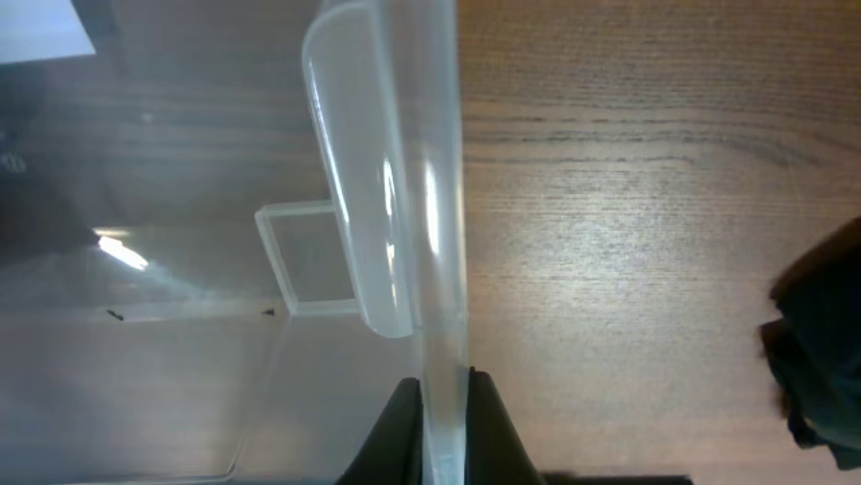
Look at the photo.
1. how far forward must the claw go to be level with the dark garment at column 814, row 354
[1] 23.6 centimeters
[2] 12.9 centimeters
2
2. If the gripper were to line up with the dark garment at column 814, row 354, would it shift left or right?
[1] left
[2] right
2
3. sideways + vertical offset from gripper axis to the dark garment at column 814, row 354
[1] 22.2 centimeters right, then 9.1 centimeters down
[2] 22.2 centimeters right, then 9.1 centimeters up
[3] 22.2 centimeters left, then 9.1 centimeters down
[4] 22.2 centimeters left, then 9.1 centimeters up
1
